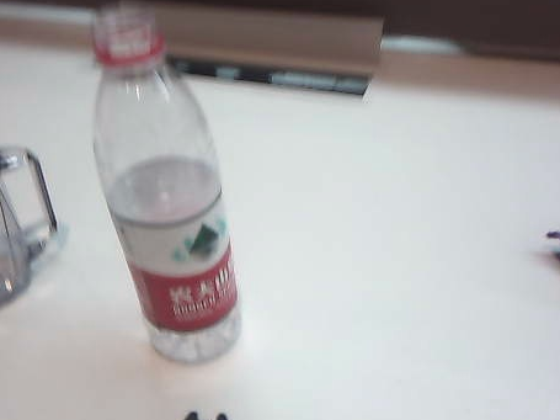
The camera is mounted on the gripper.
Seen from the camera, which is farther off, pixel 179,293 or pixel 289,139?

pixel 289,139

Between pixel 387,106 and pixel 110,173, which is at greater depth?

pixel 387,106

How much distance separates the camera from pixel 138,148? Round it.

26 cm

depth from camera for pixel 451,322
Round it.

39 cm

